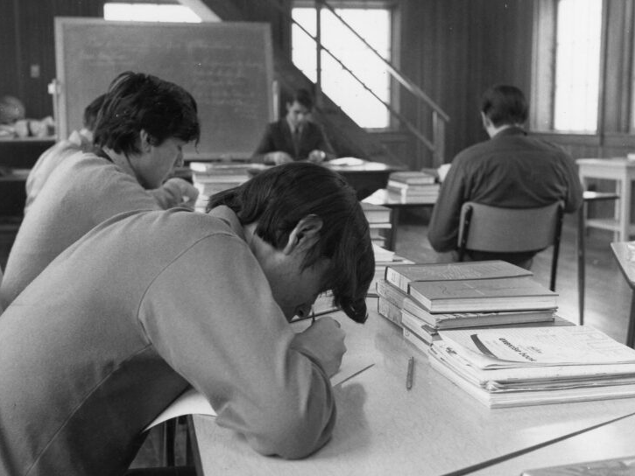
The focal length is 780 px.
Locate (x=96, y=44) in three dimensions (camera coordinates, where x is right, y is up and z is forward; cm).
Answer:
(-157, 138, 554)

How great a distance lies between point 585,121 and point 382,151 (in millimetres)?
1872

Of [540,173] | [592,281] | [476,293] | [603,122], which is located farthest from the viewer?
[603,122]

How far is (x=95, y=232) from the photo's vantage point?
103cm

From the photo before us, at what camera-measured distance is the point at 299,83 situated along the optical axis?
696 centimetres

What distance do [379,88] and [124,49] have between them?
3504 mm

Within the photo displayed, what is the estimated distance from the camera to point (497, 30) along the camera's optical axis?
8.38 m

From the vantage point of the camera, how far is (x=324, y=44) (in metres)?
8.28

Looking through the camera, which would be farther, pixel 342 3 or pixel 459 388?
pixel 342 3

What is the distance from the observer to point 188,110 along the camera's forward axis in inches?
82.2

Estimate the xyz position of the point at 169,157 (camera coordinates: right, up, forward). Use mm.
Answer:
(-411, 225, 2164)

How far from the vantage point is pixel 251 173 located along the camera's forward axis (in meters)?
3.56

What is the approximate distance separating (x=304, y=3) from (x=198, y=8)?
1865mm

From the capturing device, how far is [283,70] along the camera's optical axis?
6923mm

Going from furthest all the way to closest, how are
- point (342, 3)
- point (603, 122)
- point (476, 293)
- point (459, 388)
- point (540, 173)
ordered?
1. point (342, 3)
2. point (603, 122)
3. point (540, 173)
4. point (476, 293)
5. point (459, 388)

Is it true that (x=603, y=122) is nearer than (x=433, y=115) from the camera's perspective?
Yes

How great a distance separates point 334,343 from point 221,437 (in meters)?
0.22

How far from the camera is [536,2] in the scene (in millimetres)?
7609

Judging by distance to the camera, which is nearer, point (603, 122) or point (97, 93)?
point (97, 93)

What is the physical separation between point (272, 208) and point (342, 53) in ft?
24.8

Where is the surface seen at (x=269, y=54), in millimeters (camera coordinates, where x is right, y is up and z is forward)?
(-365, 1391, 5900)

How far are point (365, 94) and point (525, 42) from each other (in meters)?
1.72

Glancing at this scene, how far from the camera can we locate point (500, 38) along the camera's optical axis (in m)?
8.33
